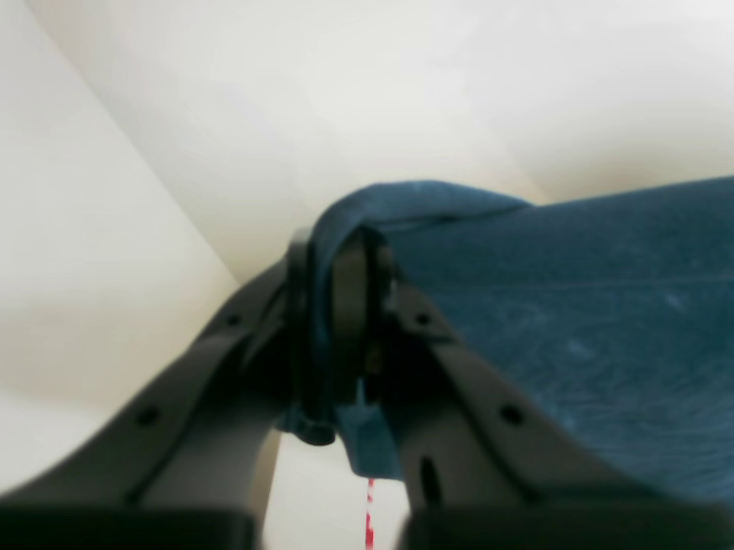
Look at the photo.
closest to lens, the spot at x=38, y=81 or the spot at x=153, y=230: The spot at x=38, y=81
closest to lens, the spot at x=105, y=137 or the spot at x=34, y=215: The spot at x=34, y=215
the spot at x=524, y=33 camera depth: 42.9 centimeters
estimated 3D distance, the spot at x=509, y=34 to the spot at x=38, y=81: 49.0 centimeters
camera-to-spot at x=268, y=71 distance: 44.9 centimeters
